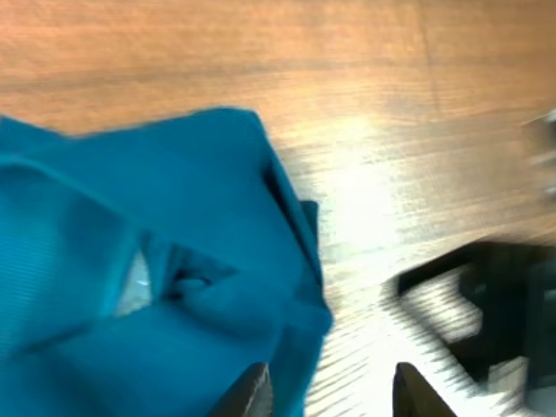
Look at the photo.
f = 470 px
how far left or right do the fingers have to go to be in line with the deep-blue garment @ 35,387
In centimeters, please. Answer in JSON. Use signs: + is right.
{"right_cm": -15.0}
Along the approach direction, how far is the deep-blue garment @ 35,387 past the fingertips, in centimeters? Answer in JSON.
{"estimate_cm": 10.0}
